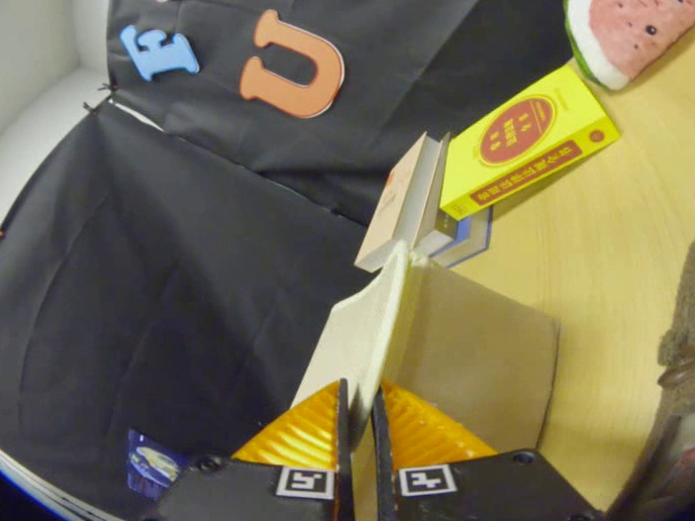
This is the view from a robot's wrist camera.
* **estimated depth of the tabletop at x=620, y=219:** 0.22 m
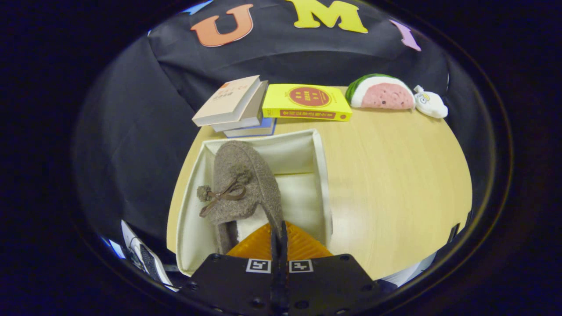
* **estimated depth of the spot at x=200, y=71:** 0.52 m
